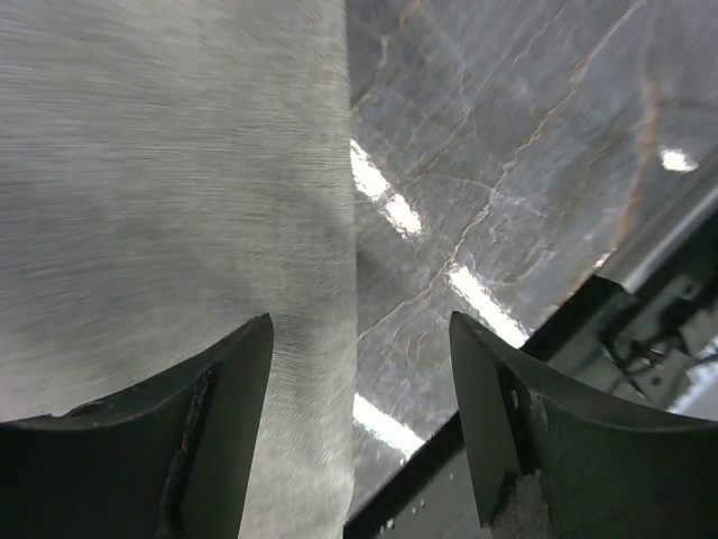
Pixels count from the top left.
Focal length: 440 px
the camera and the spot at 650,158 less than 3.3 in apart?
no
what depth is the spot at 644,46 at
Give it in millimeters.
174
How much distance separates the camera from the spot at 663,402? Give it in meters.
0.268
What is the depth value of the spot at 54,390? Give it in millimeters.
142
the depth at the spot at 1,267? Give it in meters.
0.124
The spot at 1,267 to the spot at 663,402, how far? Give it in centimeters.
33.2
